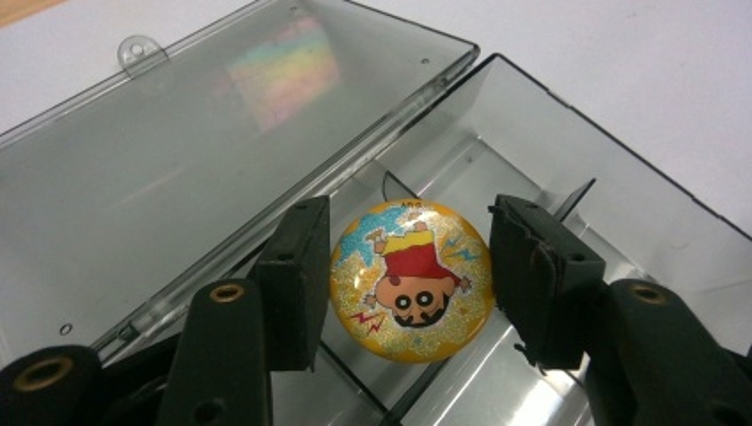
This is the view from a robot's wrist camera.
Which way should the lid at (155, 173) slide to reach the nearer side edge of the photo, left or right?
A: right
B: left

B

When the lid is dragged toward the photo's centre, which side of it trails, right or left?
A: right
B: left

B

